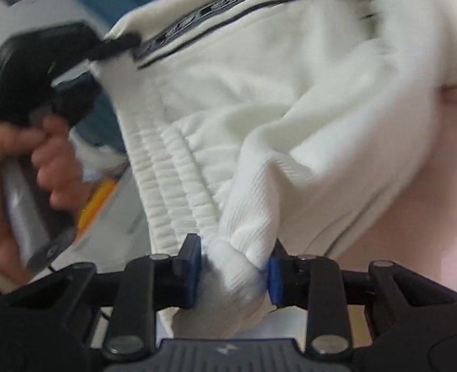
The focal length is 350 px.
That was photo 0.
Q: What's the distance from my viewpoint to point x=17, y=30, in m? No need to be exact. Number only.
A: 1.7
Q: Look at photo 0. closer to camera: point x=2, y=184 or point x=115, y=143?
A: point x=2, y=184
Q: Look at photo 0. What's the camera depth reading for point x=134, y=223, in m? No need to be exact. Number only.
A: 1.4
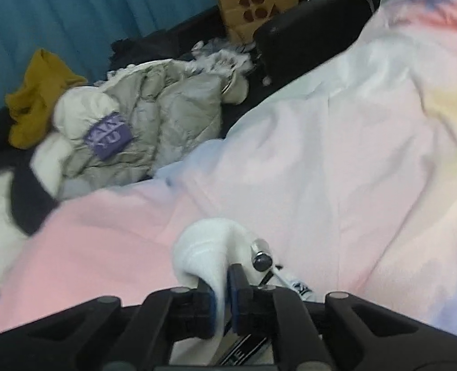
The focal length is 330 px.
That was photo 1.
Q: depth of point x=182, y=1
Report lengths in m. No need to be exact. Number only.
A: 1.2
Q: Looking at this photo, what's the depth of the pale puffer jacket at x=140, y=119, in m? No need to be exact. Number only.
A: 0.7
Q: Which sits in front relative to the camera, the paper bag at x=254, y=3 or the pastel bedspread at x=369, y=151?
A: pastel bedspread
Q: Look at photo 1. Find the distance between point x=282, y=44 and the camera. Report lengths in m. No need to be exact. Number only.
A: 0.7
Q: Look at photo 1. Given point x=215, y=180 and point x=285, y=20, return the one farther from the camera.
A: point x=285, y=20
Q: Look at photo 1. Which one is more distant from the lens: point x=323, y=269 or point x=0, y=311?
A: point x=0, y=311
